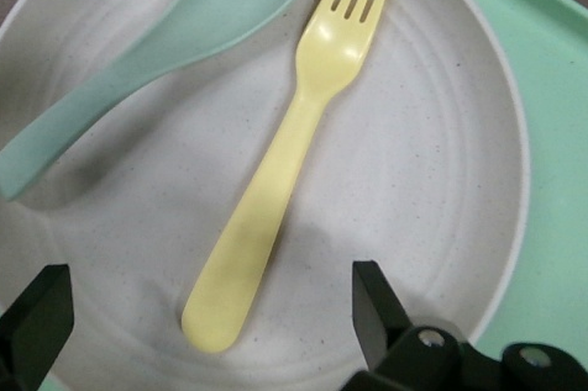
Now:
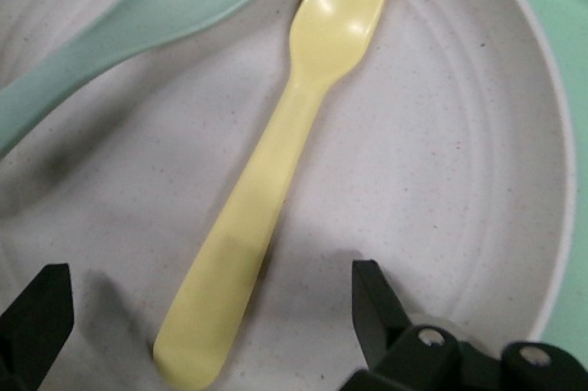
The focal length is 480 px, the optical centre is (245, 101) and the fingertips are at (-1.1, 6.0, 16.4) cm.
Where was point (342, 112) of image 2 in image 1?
[341, 120]
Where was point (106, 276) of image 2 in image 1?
[141, 258]
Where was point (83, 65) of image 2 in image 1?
[124, 82]
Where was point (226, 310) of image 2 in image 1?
[241, 288]
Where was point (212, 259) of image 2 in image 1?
[229, 245]
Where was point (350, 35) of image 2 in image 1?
[346, 56]
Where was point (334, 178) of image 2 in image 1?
[333, 176]
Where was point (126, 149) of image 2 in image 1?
[157, 151]
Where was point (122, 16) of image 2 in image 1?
[155, 39]
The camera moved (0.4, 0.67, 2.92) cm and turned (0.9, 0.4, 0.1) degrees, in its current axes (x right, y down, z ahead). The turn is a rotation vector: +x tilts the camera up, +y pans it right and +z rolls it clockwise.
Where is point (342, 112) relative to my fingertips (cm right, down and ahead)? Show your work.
Same point in image 1: (341, 120)
Lens distortion: small
Without the rotation = (341, 120) rotated by (-0.9, -0.4, -0.1) degrees = (338, 127)
Parallax in y = 127 − 112 = 15 px
Pixels from centre = 127 − 101 = 26 px
Depth = (focal length × move down − pixels from centre × move ahead) / parallax = (480 × 0.67 − 26 × 2.92) / 15 = (321.6 − 75.92) / 15 = 245.68 / 15 = 16.4 cm
Right of the camera = (x − centre x) × depth / focal length = (342 − 245) × 16.4 / 480 = 3.3 cm
Down from the camera = (y − centre y) × depth / focal length = (112 − 101) × 16.4 / 480 = 0.4 cm
Offset = (right, down, depth) − fingertips = (3.3, 0.4, 16.4) − (-1.1, 6.0, 16.4) = (4.4, -5.6, 0.0) cm
Is that point where the fingertips would close? no
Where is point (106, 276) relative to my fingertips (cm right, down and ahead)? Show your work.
Same point in image 1: (141, 258)
Lens distortion: small
Without the rotation = (141, 258) rotated by (-0.9, -0.4, -0.1) degrees = (137, 267)
Parallax in x = 137 − 106 = 31 px
Pixels from centre = 137 − 245 = -108 px
Depth = (focal length × move right − pixels from centre × move ahead) / parallax = (480 × 0.4 − (-108) × 2.92) / 31 = (192 − (-315.36)) / 31 = 507.36 / 31 = 16.4 cm
Right of the camera = (x − centre x) × depth / focal length = (106 − 245) × 16.4 / 480 = -4.7 cm
Down from the camera = (y − centre y) × depth / focal length = (276 − 101) × 16.4 / 480 = 6.0 cm
Offset = (right, down, depth) − fingertips = (-4.7, 6.0, 16.4) − (-1.1, 6.0, 16.4) = (-3.6, 0.0, 0.0) cm
Is that point where the fingertips would close? maybe
